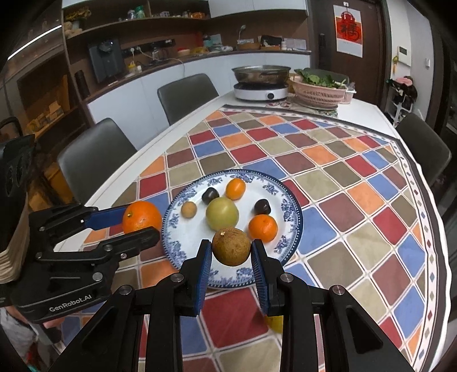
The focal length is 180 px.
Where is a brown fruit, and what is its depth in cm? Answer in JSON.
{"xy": [231, 247], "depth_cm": 11.1}
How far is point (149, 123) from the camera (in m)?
1.001
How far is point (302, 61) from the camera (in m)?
1.235
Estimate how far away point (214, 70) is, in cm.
138.1
